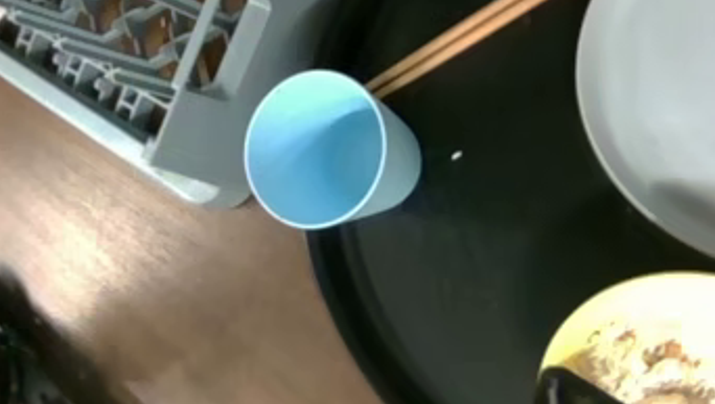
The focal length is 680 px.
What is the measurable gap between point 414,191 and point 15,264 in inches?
13.92

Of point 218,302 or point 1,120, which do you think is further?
point 1,120

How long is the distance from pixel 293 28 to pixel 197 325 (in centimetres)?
21.3

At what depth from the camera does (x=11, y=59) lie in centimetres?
50.8

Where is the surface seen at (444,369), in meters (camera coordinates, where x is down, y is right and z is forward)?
(0.092, 0.046, 0.393)

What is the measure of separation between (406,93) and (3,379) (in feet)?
1.172

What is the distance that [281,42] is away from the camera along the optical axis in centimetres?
39.7

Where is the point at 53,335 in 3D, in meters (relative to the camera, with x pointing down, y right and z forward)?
(0.108, -0.243, 0.521)

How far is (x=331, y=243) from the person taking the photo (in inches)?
16.36

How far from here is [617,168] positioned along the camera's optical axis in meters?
0.348

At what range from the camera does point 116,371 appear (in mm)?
493

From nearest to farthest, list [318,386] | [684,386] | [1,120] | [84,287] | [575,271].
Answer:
[684,386] < [575,271] < [318,386] < [84,287] < [1,120]

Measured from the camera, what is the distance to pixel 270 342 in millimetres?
441

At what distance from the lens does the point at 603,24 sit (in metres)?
0.355

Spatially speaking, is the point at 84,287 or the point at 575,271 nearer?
the point at 575,271

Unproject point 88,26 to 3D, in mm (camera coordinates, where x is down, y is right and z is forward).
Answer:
(-143, -219, 520)

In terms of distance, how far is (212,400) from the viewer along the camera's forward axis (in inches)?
18.02

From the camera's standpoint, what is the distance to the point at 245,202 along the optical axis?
0.453m

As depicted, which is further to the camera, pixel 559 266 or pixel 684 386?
pixel 559 266

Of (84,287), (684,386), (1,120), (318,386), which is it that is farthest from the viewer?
(1,120)

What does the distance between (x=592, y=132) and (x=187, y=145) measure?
210 millimetres

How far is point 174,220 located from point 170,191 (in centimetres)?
2.2

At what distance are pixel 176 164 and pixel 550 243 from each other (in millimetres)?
205
